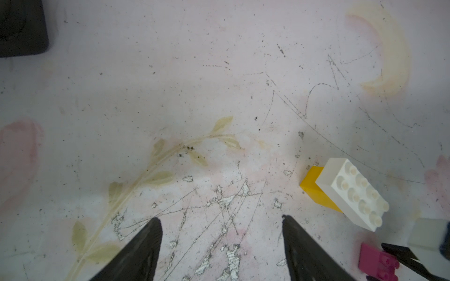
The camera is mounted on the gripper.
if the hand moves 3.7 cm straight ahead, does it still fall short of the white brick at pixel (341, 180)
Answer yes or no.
Yes.
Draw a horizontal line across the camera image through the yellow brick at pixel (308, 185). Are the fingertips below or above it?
Below.
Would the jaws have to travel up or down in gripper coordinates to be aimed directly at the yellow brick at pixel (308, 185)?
Down.
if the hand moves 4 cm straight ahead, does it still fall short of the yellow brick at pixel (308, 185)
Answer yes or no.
Yes.
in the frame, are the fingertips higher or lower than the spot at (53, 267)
Higher.
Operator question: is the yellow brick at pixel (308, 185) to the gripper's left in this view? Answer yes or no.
No.
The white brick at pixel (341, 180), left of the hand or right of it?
Right.
